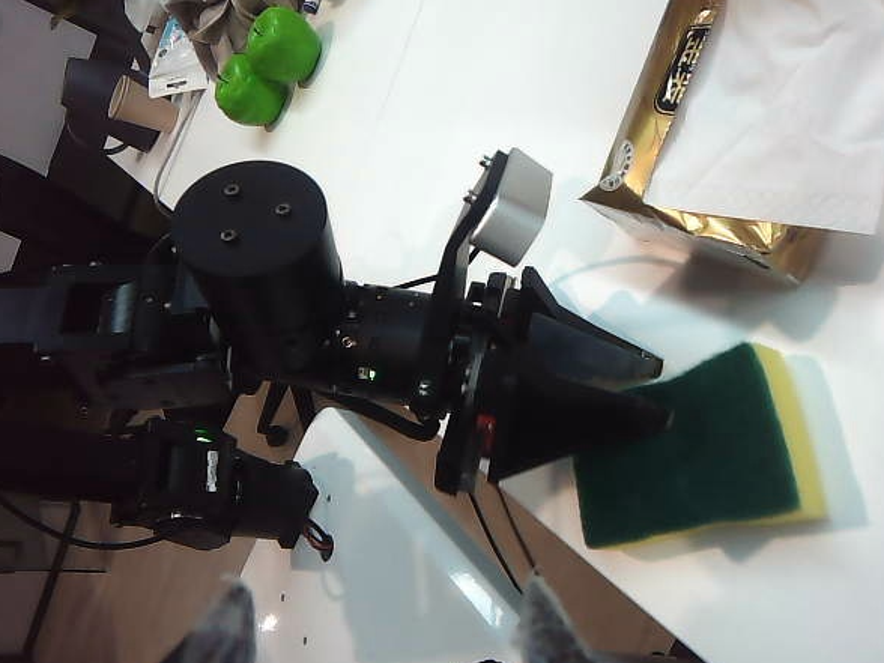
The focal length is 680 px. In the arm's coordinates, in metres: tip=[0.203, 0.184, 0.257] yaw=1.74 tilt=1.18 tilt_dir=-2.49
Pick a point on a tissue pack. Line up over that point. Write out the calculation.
Tissue pack: pixel (749, 115)
Spot straight below the gripper: right of the picture
Gap right in the picture ≈ -0.007 m
Gap up in the picture ≈ 0.186 m
Picture right, in the arm's axes = (cos(yaw), sin(yaw)) = (cos(1.74), sin(1.74)) = (-0.168, 0.986)
Picture up, in the arm's axes = (-sin(yaw), cos(yaw)) = (-0.986, -0.168)
Move = gap right * picture right + gap up * picture up = -0.007 * (-0.168, 0.986) + 0.186 * (-0.986, -0.168) = (-0.182, -0.038) m
New position = tip + move = (0.203, 0.184) + (-0.182, -0.038) = (0.021, 0.146) m
Length of the move = sqrt((-0.182)^2 + (-0.038)^2) = 0.186 m
Lined up before moving (within 0.02 m)? 0.186 >= 0.02, so no
